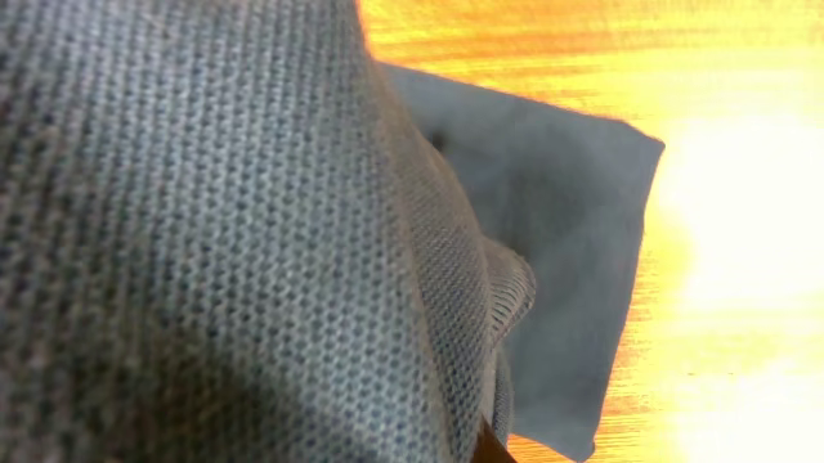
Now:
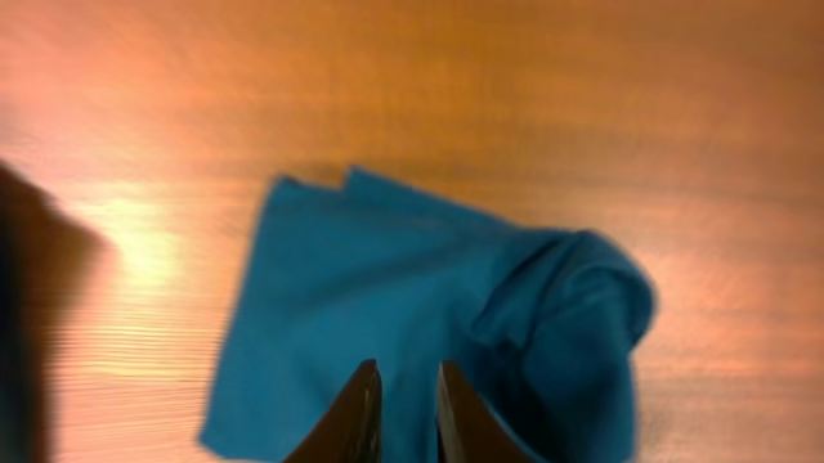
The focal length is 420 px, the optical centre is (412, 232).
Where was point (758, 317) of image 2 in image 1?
out of view
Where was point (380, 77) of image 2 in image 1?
out of view
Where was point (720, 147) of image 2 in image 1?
out of view
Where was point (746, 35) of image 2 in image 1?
out of view
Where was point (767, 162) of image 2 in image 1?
out of view
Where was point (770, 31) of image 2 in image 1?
out of view
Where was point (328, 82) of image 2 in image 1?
out of view
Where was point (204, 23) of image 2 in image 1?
out of view
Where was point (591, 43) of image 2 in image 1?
out of view
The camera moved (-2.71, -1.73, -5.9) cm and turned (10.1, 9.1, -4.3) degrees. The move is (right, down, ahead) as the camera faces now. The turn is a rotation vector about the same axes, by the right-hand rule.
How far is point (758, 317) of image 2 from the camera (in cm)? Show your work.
Match in image 1: out of view, so can't triangulate
Depth ≈ 37.0 cm
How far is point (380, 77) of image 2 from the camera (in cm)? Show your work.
Match in image 1: out of view, so can't triangulate
Depth ≈ 32.1 cm
